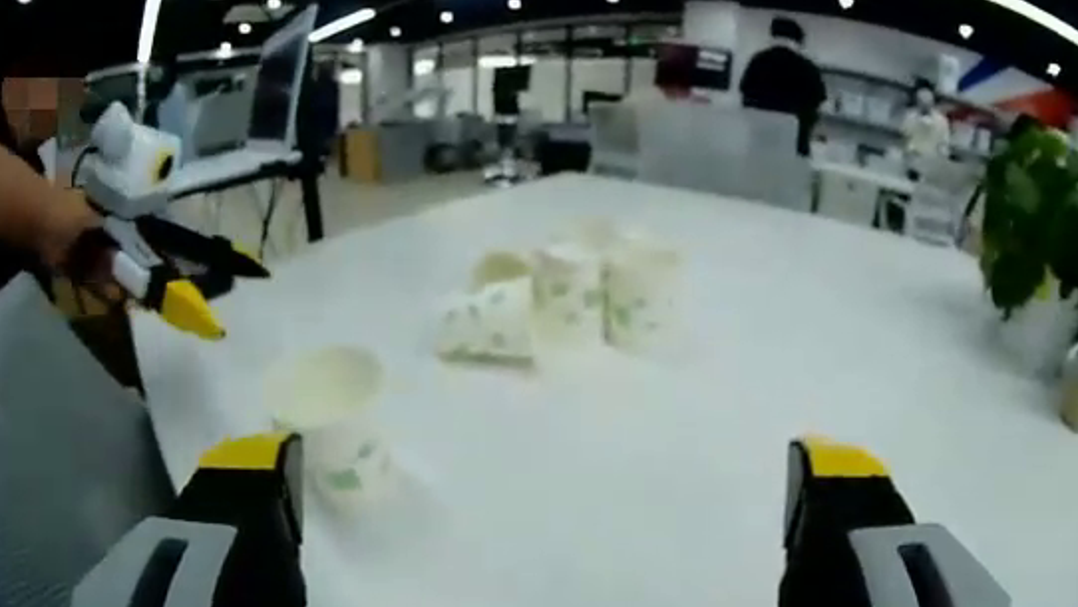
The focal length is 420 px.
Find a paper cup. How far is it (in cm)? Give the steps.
Position in the image: (484, 325)
Endpoints: (439, 322), (529, 320)
Span in the image = √((529 − 439)² + (322 − 320)²) = 90 px
Actual span ≈ 7.5 cm
Distance from the camera = focal length × actual span ÷ span in the image = 420 × 7.5 ÷ 90 = 35.0 cm
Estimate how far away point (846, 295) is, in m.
0.475
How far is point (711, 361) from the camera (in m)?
0.353
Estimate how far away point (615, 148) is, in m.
2.498
